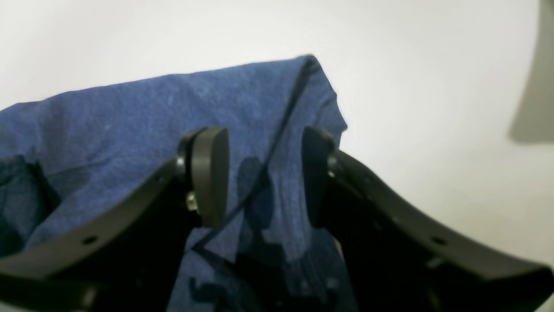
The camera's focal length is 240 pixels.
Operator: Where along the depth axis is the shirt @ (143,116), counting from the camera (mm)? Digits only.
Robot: 181
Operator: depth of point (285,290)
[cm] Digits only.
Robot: 15.4
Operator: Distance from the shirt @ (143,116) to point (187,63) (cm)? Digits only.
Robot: 5.4
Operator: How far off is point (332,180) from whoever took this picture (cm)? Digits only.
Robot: 8.1
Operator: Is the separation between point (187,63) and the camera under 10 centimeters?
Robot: No
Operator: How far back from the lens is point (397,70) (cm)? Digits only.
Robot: 16.4
